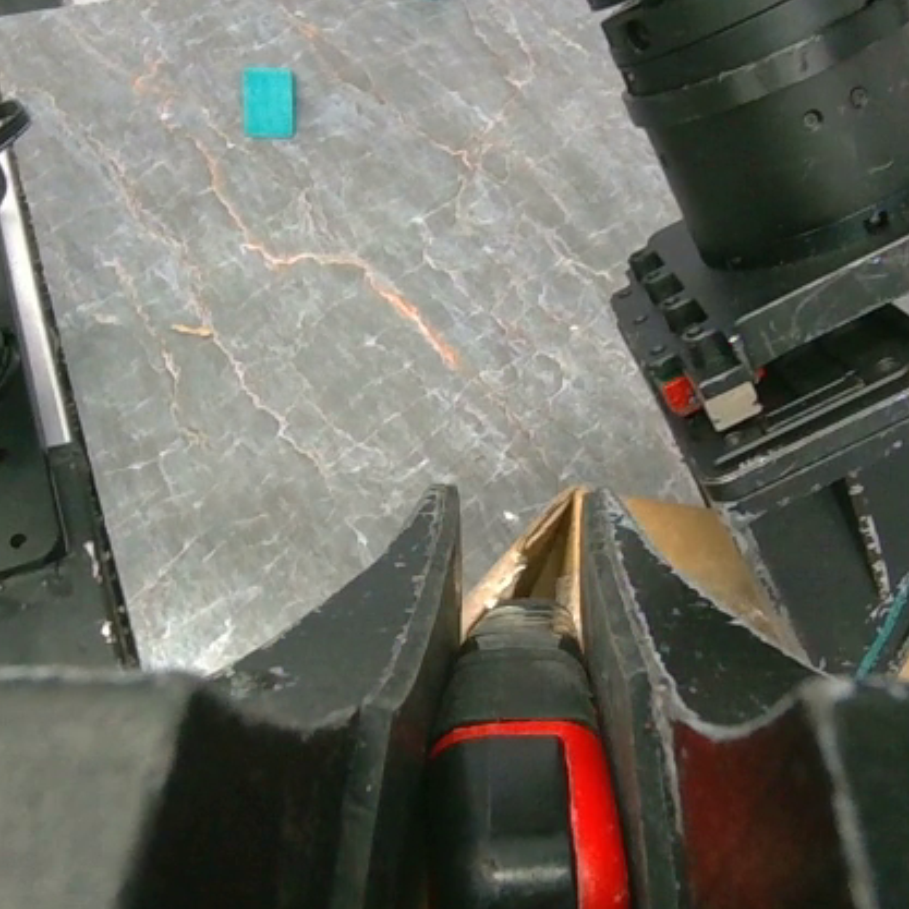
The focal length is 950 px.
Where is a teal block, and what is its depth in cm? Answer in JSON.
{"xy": [267, 79], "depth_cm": 49.4}
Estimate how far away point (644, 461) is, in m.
0.442
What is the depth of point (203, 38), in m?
0.531
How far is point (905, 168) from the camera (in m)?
0.174
